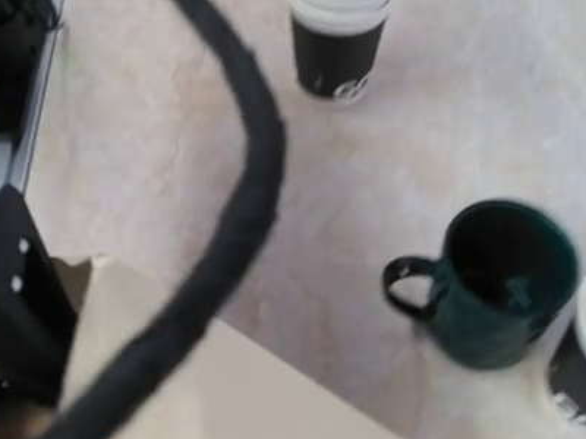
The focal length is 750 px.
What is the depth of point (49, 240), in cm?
58.2
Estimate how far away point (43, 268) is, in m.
0.239
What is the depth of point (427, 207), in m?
0.572
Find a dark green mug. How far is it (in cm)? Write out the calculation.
Location: (506, 272)
Edge pixels: (433, 337), (541, 213)
Size in pixels = sqrt((541 - 433)^2 + (337 - 213)^2) = 164 px
Actual size: about 11.0 cm
Distance = focal length * actual size / size in pixels = 750 * 11.0 / 164 = 50.3 cm
